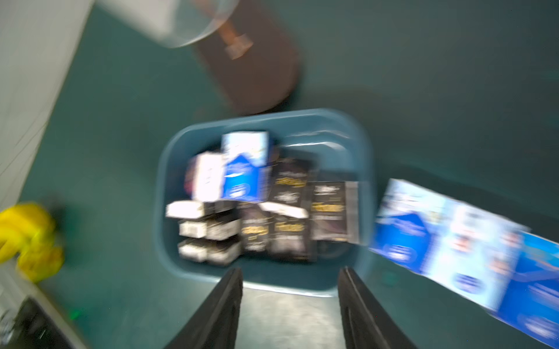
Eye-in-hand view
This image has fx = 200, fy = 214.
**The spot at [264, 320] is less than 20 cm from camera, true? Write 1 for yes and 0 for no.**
0

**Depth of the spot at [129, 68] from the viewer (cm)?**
about 39.7 cm

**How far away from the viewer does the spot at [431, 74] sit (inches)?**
about 9.1 in

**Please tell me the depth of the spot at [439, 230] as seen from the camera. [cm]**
about 18.7 cm

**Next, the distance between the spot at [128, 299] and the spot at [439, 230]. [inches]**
about 17.7 in

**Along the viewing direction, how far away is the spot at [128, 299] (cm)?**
about 32.2 cm

